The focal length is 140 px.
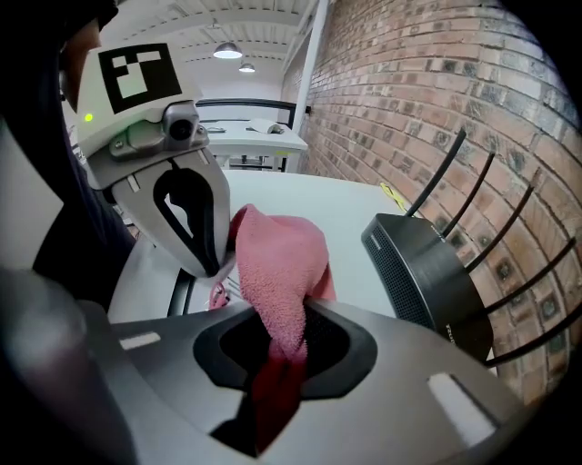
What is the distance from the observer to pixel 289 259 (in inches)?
3.94

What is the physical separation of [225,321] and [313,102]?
171.8 centimetres

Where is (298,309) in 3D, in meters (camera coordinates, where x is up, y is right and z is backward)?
(-0.051, 0.006, -0.080)

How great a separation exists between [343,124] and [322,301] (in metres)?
0.933

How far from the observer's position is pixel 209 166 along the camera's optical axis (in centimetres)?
11.1

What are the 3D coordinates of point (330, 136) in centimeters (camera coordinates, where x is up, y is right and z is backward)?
(63.8, 28.8, -83.3)

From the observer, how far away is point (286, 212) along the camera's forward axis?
0.212 m

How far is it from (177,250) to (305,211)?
180 millimetres

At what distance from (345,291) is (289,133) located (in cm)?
91.7

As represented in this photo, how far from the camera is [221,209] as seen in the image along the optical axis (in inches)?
4.62

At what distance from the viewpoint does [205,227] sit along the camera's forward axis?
10.7 centimetres

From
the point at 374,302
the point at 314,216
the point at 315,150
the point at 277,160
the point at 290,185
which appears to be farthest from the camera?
the point at 277,160

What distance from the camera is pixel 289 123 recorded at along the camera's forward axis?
4.134 feet

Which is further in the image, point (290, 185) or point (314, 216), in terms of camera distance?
point (290, 185)

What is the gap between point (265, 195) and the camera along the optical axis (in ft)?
0.776

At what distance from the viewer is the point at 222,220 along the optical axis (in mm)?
116

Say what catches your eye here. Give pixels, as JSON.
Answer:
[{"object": "pink cloth", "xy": [276, 263]}]

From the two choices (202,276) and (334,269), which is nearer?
(202,276)
